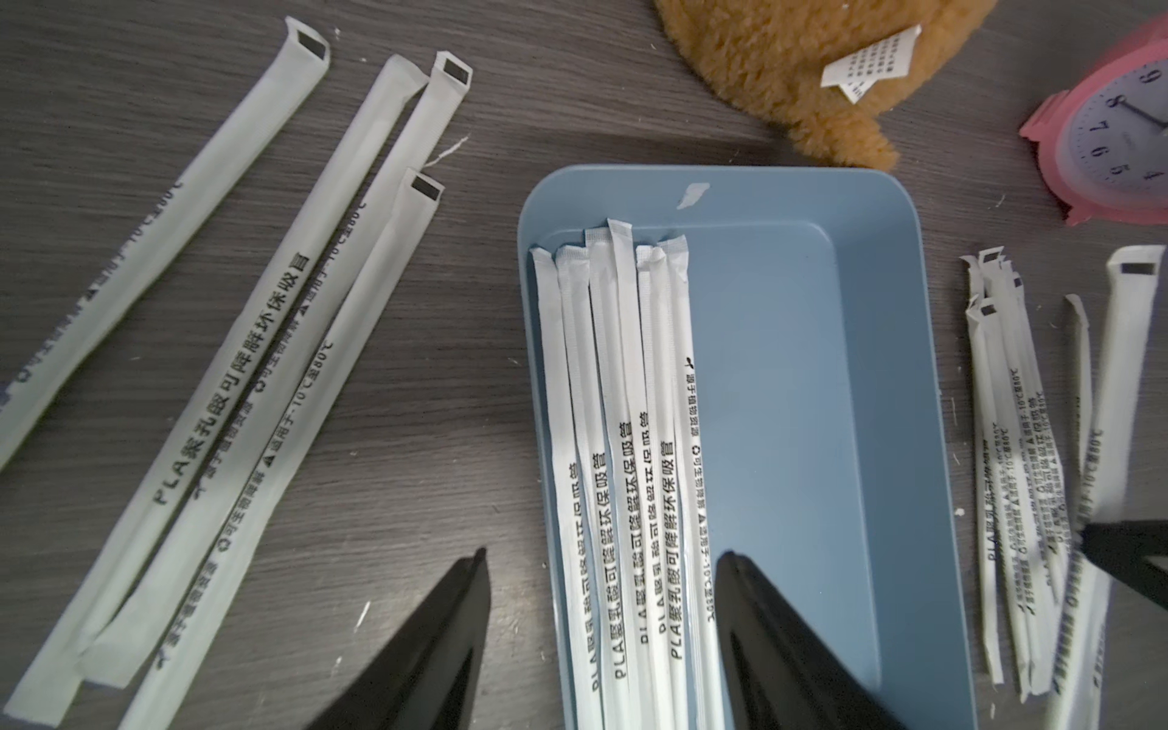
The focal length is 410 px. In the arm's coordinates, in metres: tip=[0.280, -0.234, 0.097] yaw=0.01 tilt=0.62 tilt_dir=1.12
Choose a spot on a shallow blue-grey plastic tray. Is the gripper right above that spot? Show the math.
Shallow blue-grey plastic tray: pixel (813, 336)
Where the gripper would land: (539, 503)
Offset right in the picture ≈ 0.144 m
Offset up in the picture ≈ 0.068 m
Picture right, in the arm's axes = (cos(yaw), sin(yaw)) = (cos(0.01), sin(0.01)) = (1.000, 0.010)
Picture up, in the arm's axes = (-sin(yaw), cos(yaw)) = (-0.010, 1.000)
Move = offset right × picture right + offset up × picture up = 0.144 × (1.000, 0.010) + 0.068 × (-0.010, 1.000) = (0.143, 0.069) m
New position = tip + move = (0.280, -0.234) + (0.143, 0.069) = (0.423, -0.165) m
Length of the move = √(0.143² + 0.069²) = 0.159 m
Lined up (within 0.02 m)? 0.159 ≥ 0.02, so no
